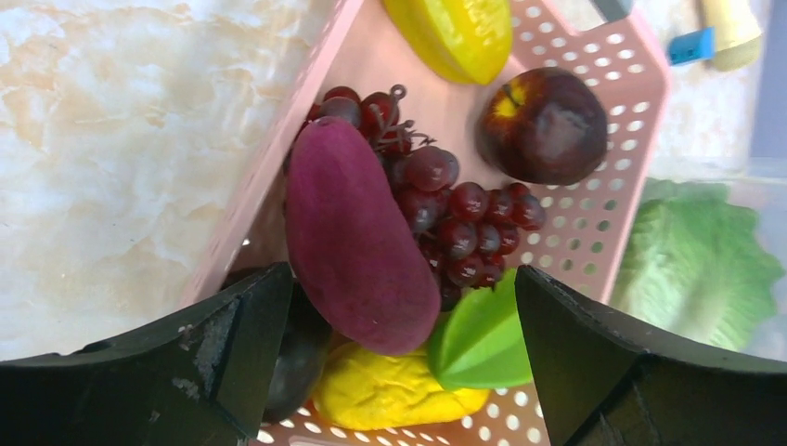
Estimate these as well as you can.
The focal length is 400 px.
Question: How far are the fingers' ends from the yellow fruit near column 458, row 34? Measure in centimeters. A rough figure will do. Leave out the unit.
Answer: 14

Question: Should you shift left or right to be lined up with the pink basket near column 613, row 55?
Answer: right

Question: Is the magenta sweet potato near column 359, row 264 right of the gripper or left of it?
Answer: left

Question: How far past the fingertips, in the pointing direction, is the pink basket near column 613, row 55? Measure in centimeters. A rough figure will do. Leave out the unit.
Answer: 17

